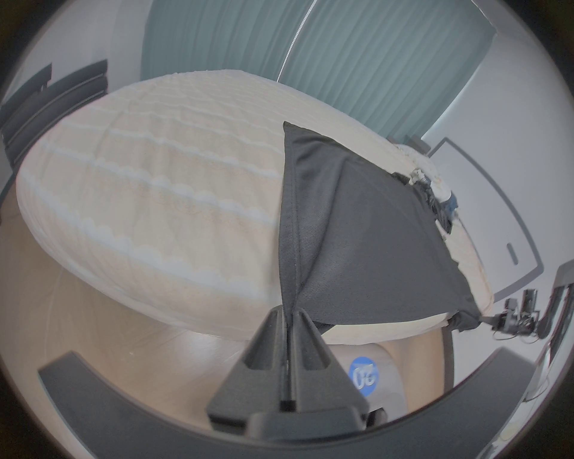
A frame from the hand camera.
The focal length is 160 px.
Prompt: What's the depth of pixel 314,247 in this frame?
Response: 156 mm

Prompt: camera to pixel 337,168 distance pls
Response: 261 mm

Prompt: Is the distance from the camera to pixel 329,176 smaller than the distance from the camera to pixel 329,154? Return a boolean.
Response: True

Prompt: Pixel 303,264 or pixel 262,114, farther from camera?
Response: Pixel 262,114

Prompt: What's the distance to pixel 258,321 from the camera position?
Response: 132 mm

